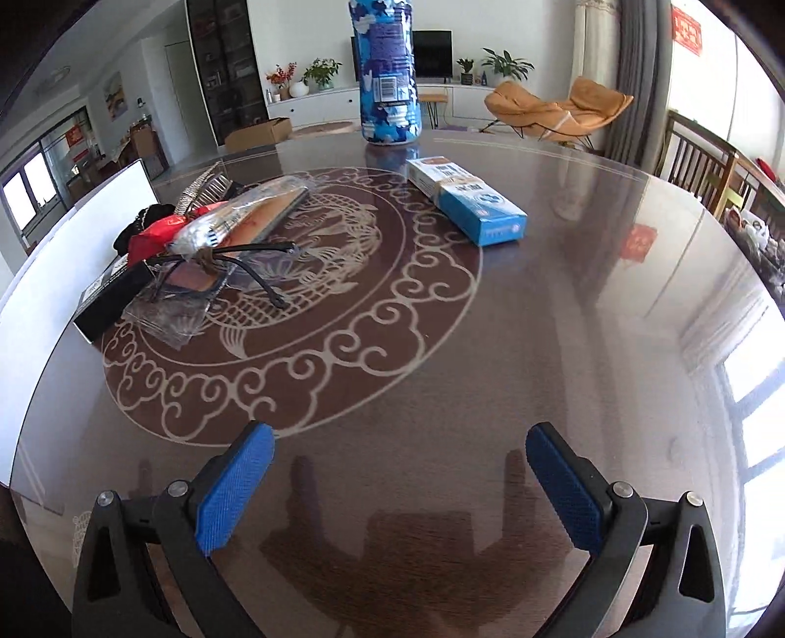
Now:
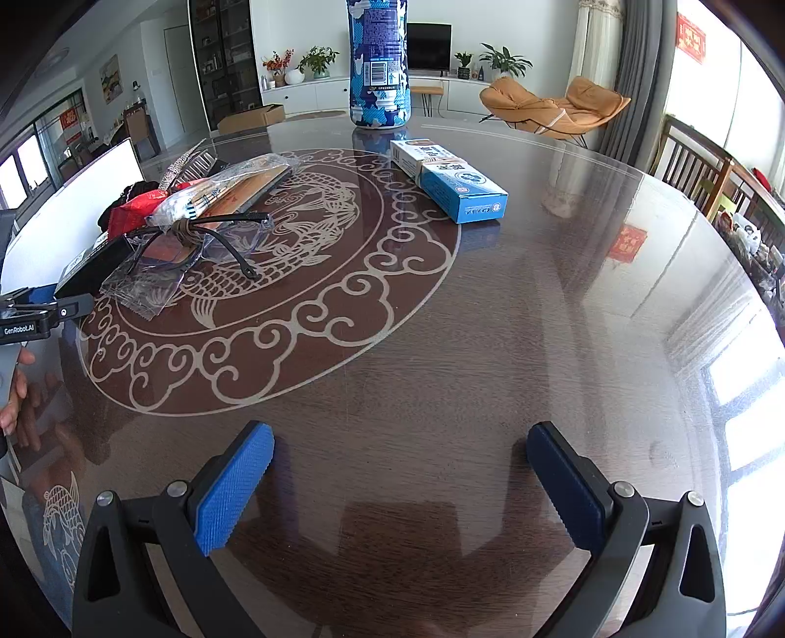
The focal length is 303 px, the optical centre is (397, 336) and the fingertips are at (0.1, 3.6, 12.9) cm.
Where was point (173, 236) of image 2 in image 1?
[196, 264]
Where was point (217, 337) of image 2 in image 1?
[250, 368]
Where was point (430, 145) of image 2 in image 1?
[445, 163]
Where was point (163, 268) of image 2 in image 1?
[187, 296]
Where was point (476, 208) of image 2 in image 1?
[497, 230]
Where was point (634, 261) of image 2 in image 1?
[645, 260]
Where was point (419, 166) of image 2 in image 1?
[438, 187]
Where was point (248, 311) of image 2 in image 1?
[280, 341]
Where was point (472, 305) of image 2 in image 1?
[495, 329]
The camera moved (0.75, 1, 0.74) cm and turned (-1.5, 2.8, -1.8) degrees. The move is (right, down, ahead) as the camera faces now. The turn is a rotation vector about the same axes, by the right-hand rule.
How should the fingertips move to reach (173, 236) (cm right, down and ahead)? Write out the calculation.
In image 1: (196, 264)
Lens distortion: too large to triangulate
Estimated depth ≈ 16.0 cm
Right of the camera ≈ -15.7 cm
Down from the camera ≈ -7.0 cm
Offset = (right, down, depth) - fingertips = (-15.7, -7.0, 16.0) - (0.1, 3.6, 12.9) = (-15.8, -10.6, 3.1) cm
Between the fingers? no
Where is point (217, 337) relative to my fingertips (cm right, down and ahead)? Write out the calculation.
In image 1: (250, 368)
Lens distortion: significant, but it mostly cancels in the depth
With the camera's turn undone = (250, 368) rotated by (1.5, -2.8, 1.8) degrees = (231, 356)
Shift in y = 356 - 337 = 19 px
Pixels from centre = 356 - 336 = 20 px
Depth = (focal length · move down - pixels from centre · move ahead) / shift = (303 · 1 - 20 · 0.74) / 19 = (303 - 14.8) / 19 = 288.2 / 19 = 15.2 cm
Right of the camera ≈ -10.4 cm
Down from the camera ≈ 0.1 cm
Offset = (right, down, depth) - fingertips = (-10.4, 0.1, 15.2) - (0.1, 3.6, 12.9) = (-10.5, -3.5, 2.3) cm
Between the fingers? no
